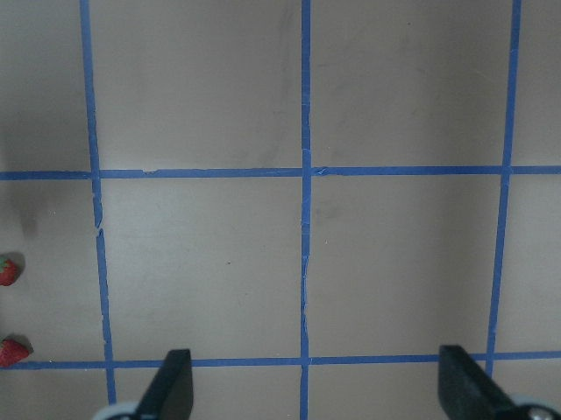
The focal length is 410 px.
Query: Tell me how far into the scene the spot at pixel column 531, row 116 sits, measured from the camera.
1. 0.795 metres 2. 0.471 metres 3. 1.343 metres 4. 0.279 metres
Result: 2
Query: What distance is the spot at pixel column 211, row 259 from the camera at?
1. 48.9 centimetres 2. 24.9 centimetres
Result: 1
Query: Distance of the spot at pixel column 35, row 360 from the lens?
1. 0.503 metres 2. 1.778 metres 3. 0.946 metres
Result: 1
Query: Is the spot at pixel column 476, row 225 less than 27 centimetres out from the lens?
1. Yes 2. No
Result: 2
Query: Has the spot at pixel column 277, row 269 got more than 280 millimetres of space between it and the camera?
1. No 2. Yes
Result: 2
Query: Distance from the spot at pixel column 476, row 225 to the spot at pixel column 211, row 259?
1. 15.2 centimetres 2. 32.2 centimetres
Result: 2
